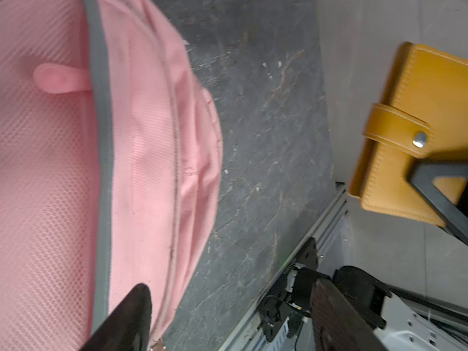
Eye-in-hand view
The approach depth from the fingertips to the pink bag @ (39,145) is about 57 mm.
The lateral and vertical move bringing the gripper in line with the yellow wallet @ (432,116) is 137 mm to the right and 25 mm up.
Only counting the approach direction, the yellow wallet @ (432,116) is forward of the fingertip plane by 106 mm.
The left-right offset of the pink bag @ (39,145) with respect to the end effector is 94 mm to the left.
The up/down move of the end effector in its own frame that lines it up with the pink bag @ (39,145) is 31 mm up.
